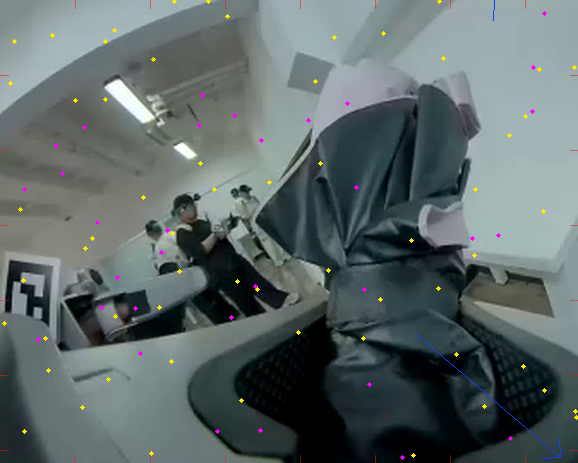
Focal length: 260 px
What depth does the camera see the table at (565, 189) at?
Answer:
0.276 meters
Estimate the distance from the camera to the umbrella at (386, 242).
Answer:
0.087 meters
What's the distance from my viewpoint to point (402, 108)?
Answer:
0.088 meters
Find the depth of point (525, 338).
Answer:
0.058 meters
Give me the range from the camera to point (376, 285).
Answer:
0.089 meters
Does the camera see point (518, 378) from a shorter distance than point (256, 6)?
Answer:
yes
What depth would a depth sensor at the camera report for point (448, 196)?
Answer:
0.083 meters
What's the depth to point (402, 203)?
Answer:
0.087 meters
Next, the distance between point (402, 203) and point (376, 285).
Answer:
0.031 meters
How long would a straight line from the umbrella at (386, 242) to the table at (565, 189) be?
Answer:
0.480 meters
